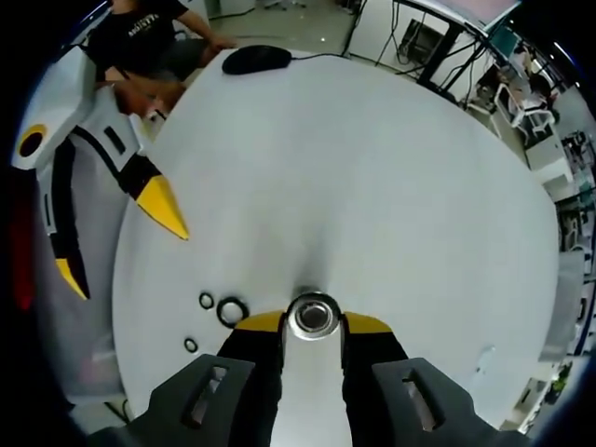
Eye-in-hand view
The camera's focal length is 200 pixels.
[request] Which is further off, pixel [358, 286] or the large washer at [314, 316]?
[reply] Probably pixel [358, 286].
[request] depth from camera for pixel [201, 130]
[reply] It's 20.3 centimeters away.
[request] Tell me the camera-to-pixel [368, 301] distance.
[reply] About 17.9 centimeters.
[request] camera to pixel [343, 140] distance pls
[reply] It's about 20.8 centimeters away.
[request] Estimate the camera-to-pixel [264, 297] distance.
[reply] That's 17.5 centimeters.
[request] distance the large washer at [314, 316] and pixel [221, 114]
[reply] It comes to 24.9 centimeters.
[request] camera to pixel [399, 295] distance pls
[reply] It's 18.2 centimeters away.
